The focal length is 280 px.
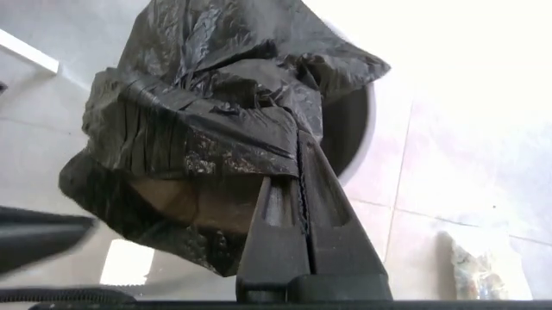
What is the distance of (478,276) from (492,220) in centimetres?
11.7

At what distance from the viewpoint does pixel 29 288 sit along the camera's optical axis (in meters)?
0.477

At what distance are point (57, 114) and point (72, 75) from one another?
0.092 m

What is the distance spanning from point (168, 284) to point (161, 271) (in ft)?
0.091

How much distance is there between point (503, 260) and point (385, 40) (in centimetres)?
46.8

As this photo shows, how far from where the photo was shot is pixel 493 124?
55.2 cm

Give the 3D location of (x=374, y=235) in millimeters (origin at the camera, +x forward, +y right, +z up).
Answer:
(525, 187, -155)

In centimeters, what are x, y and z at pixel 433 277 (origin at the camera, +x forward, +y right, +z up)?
(50.4, 28.6, -22.7)

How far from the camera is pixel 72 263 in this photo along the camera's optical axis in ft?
1.709

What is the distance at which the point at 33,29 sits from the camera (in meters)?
0.632

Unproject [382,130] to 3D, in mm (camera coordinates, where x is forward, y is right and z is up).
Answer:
(563, 215, 45)

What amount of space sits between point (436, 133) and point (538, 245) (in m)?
0.262

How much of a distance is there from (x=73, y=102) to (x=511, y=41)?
37.23 inches

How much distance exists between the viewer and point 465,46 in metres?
0.586

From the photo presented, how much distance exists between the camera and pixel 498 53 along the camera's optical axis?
0.579 meters

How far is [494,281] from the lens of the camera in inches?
18.18

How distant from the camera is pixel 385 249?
52.0cm

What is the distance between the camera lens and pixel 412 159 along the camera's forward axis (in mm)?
548
